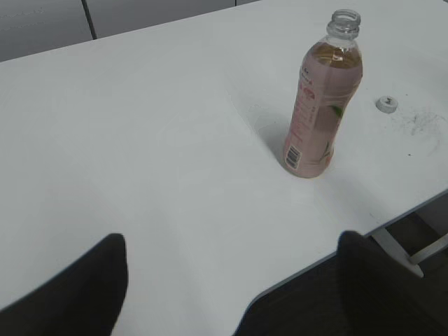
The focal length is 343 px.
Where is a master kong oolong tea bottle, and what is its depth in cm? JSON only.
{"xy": [318, 111], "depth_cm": 37.4}
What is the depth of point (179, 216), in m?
0.428
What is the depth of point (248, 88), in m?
0.599
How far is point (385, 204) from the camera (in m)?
0.440
